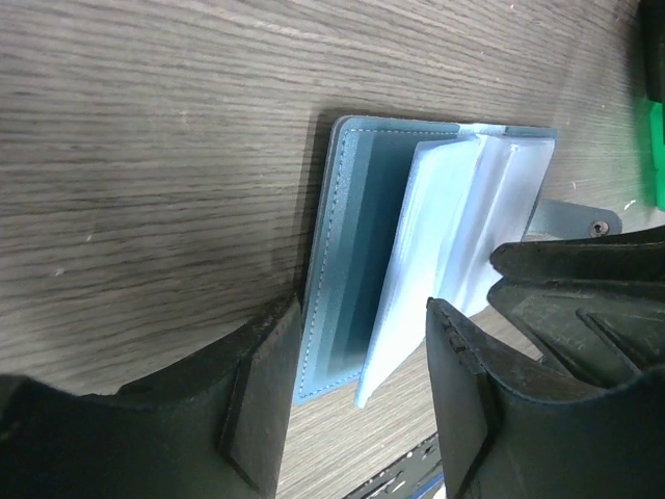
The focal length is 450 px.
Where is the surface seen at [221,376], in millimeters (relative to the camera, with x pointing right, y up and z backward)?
(-19, -22, -80)

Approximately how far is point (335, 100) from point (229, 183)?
3.9cm

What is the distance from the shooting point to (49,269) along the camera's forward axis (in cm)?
9.8

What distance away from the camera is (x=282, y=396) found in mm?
118

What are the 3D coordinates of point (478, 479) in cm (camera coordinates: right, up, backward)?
(2.6, -4.0, -7.6)

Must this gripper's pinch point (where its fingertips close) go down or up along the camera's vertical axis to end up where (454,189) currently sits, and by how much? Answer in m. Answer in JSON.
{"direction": "up", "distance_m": 0.042}

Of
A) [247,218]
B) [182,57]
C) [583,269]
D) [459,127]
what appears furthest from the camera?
[583,269]

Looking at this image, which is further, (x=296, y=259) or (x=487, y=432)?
(x=296, y=259)

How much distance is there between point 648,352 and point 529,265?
5.9 cm

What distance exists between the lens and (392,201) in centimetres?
15.6

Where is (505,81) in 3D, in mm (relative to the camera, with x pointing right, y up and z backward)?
(71, 69, -179)

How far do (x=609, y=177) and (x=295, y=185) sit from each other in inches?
11.57

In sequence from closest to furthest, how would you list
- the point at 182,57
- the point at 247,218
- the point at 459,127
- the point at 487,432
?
the point at 487,432, the point at 182,57, the point at 247,218, the point at 459,127

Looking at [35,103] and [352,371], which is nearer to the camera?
[35,103]

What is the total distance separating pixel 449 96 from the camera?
160 mm

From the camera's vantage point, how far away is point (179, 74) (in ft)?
0.322

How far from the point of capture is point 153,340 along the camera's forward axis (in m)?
0.123

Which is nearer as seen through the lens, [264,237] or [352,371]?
[264,237]

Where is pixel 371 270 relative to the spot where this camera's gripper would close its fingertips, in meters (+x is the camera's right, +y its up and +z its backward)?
(0.005, 0.011, -0.016)

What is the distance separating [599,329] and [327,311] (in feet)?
0.355

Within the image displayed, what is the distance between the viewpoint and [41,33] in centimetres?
8.1

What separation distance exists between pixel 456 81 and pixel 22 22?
128 millimetres

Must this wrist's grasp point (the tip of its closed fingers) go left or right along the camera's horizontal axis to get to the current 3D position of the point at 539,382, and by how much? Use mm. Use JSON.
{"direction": "right", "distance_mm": 26}

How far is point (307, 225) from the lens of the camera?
0.462 feet

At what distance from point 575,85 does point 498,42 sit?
0.282ft

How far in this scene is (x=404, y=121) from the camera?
0.145m

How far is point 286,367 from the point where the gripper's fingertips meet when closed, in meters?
0.036
